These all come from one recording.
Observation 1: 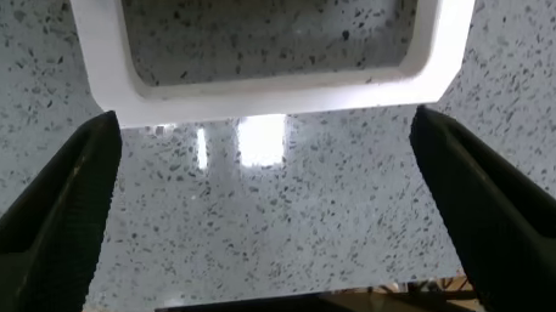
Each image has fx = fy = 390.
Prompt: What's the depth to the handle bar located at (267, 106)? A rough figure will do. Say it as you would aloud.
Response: sixteen centimetres

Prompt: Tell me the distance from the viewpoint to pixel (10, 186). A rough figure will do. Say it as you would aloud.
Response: eighteen centimetres

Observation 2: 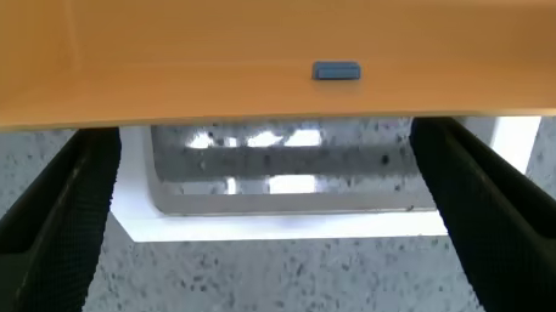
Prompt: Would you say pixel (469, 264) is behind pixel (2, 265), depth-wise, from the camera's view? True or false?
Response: true

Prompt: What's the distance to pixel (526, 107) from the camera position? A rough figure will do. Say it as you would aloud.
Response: ten centimetres

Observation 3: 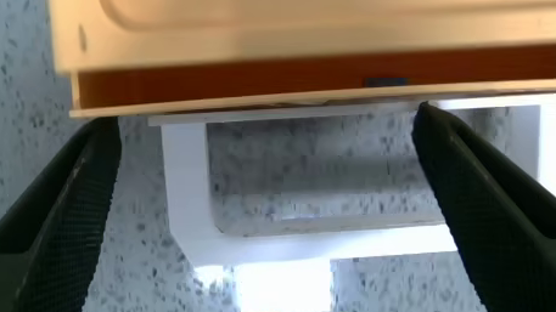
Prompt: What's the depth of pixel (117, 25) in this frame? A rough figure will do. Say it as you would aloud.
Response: nine centimetres

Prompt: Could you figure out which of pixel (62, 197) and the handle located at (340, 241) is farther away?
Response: the handle located at (340, 241)

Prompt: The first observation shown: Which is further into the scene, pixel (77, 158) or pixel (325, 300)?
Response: pixel (325, 300)

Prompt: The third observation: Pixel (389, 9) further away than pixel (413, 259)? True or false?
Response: false

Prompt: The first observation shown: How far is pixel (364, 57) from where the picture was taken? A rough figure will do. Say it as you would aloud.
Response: nineteen centimetres

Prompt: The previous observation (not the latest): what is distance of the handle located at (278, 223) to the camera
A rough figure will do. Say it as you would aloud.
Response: seventeen centimetres

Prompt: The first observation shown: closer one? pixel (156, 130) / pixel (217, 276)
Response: pixel (156, 130)

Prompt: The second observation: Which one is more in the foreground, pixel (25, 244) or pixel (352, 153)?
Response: pixel (25, 244)

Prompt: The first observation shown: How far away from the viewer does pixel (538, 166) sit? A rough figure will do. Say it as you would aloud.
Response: twenty-four centimetres

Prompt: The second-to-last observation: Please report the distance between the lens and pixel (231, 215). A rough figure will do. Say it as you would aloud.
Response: sixteen centimetres

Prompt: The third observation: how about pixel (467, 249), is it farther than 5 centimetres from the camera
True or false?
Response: true

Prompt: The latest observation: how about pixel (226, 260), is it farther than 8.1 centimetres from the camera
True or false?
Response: true

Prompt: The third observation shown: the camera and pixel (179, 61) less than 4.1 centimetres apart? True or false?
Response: false

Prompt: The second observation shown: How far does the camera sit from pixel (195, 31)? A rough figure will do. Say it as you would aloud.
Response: fourteen centimetres

